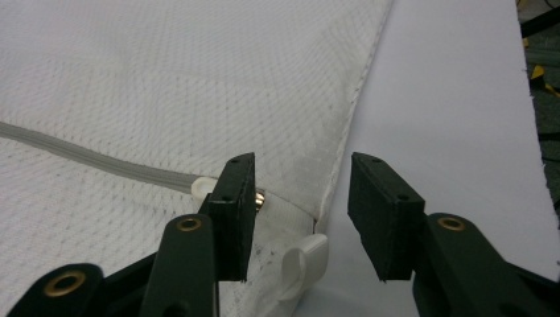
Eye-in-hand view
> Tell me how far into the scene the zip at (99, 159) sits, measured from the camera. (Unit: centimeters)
Around 16.8 cm.
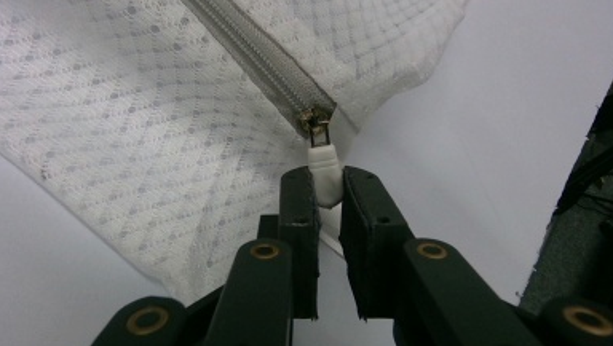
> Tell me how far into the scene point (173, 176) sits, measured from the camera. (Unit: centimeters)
Around 11.6 cm.
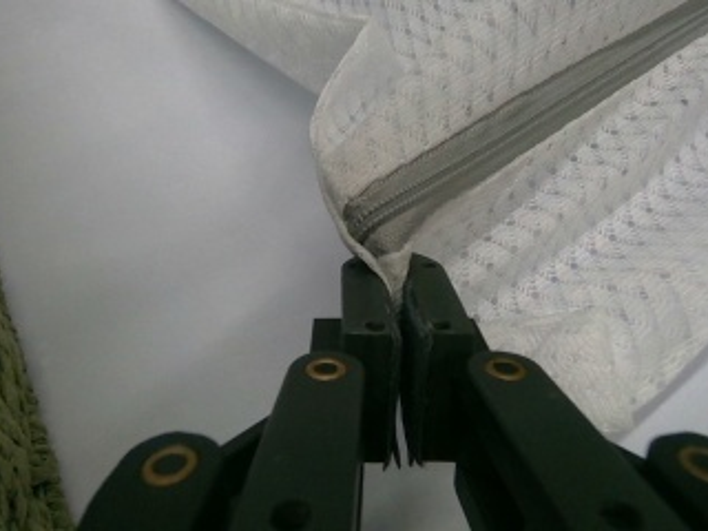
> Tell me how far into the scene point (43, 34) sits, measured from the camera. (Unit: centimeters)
Around 19.7 cm.
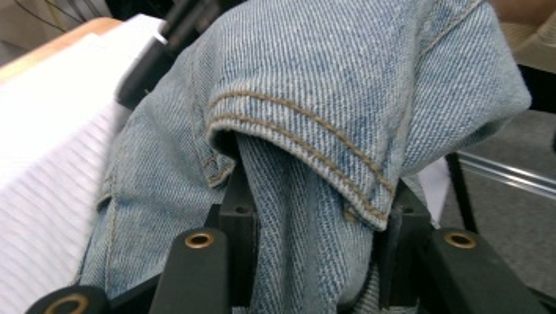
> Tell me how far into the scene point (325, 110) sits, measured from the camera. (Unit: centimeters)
Around 7.5 cm.
